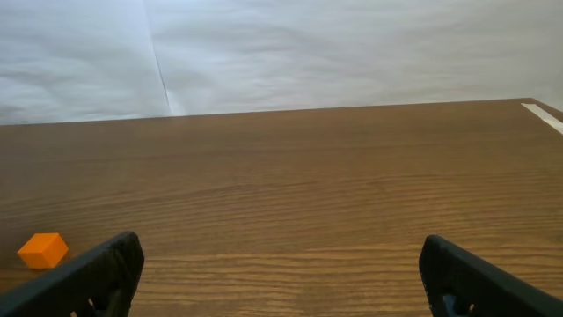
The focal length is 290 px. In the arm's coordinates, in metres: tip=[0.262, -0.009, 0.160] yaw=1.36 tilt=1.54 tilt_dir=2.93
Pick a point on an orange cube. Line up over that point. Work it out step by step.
Orange cube: pixel (42, 250)
Going straight down, the gripper lands: below the image
Error right in the image ≈ -0.256 m
Error up in the image ≈ 0.133 m
Image right, in the arm's axes = (cos(yaw), sin(yaw)) = (cos(1.36), sin(1.36)) = (0.209, 0.978)
Image up, in the arm's axes = (-sin(yaw), cos(yaw)) = (-0.978, 0.209)
Move = error right × image right + error up × image up = -0.256 × (0.209, 0.978) + 0.133 × (-0.978, 0.209) = (-0.184, -0.223) m
Target = tip + move = (0.262, -0.009) + (-0.184, -0.223) = (0.078, -0.232) m
Length of the move = √((-0.184)² + (-0.223)²) = 0.289 m
Lined up before the move (within 0.02 m)? 0.289 ≥ 0.02, so no
